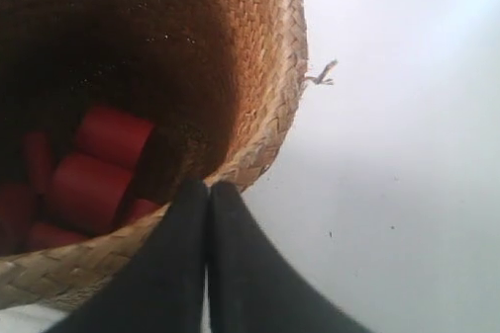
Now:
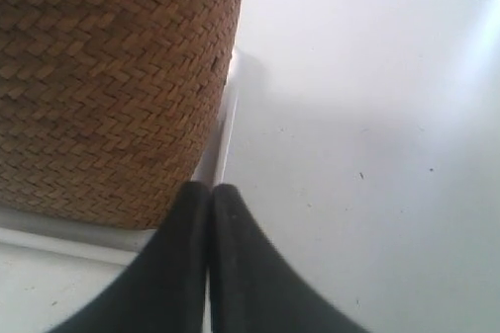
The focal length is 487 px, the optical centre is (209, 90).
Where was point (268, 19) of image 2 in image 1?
hidden
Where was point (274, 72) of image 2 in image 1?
hidden
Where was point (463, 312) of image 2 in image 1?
out of view
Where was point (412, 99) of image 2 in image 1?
[395, 137]
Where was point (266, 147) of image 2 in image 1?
[252, 201]
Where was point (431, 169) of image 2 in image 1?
[393, 226]
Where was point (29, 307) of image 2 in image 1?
out of view
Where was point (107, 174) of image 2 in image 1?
hidden
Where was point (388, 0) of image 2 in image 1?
out of view
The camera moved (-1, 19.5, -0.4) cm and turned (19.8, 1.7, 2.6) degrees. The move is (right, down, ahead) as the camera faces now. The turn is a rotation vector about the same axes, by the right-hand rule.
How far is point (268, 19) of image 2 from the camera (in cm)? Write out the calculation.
Same point in image 1: hidden, so can't triangulate
Estimated depth ≈ 55.8 cm
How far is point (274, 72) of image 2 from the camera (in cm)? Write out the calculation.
Same point in image 1: hidden, so can't triangulate
Estimated depth ≈ 46.9 cm
